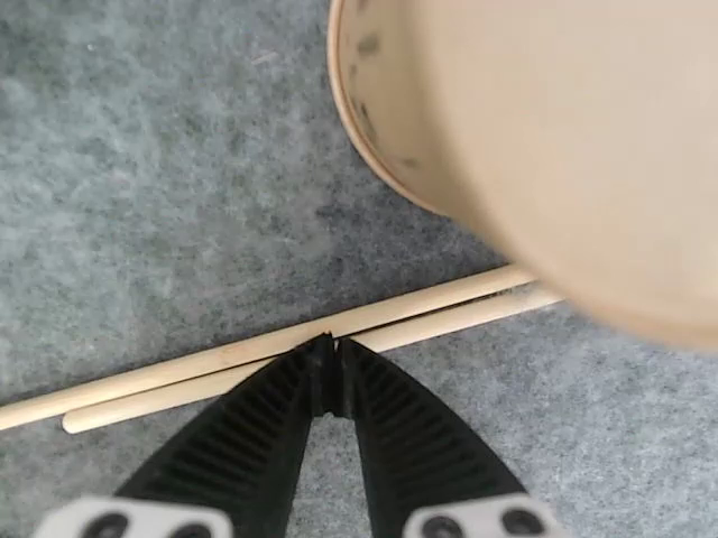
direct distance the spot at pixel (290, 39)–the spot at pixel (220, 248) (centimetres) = 5.3
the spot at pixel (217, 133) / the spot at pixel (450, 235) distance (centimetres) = 6.2
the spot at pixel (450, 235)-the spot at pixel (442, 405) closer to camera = spot at pixel (442, 405)
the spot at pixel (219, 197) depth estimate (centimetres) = 12.4
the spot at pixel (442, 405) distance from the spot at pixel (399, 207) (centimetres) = 5.0
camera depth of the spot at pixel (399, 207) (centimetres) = 12.8
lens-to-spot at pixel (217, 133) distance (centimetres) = 11.9
